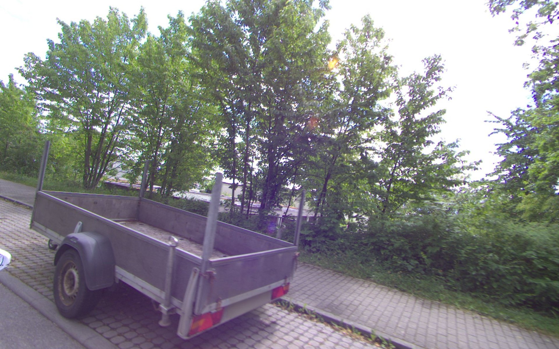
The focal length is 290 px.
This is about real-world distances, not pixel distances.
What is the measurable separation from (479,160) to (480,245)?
10.6 feet

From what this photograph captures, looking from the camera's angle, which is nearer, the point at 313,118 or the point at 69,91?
the point at 313,118

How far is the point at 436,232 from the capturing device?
549 centimetres

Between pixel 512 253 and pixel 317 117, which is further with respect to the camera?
pixel 317 117

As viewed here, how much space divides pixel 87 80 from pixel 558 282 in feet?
48.8

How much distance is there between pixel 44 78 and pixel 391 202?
1248cm

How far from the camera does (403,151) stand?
7.54 meters

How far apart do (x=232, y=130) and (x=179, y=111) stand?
5.52 ft

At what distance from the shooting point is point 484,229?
544 centimetres

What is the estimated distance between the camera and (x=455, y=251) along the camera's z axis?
17.2 feet

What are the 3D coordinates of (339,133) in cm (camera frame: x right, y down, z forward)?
(167, -133, 809)

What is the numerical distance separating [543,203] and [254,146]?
14.2 metres

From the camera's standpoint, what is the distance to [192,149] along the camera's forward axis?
9.81 metres

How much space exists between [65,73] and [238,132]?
6.92 metres

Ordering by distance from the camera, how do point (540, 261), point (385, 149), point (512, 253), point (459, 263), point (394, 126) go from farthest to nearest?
point (385, 149)
point (394, 126)
point (459, 263)
point (512, 253)
point (540, 261)

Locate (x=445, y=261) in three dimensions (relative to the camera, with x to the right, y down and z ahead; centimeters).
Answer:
(323, 149, 565)

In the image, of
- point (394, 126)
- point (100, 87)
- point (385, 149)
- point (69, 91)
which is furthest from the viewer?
point (100, 87)

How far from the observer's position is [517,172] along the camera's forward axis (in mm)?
18342

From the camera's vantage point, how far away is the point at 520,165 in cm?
1906

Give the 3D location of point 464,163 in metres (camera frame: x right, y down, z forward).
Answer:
(5.66, -0.56, 8.84)

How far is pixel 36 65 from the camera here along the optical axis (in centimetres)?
973

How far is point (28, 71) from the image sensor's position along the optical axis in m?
11.7
